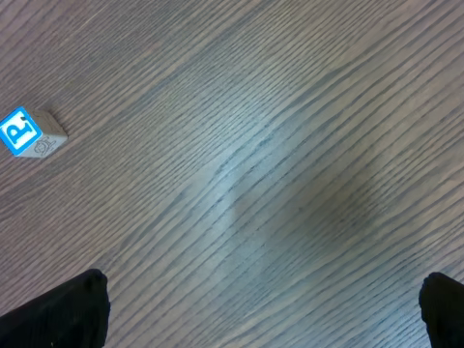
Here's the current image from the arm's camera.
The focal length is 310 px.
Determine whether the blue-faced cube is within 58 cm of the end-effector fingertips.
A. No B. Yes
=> B. Yes
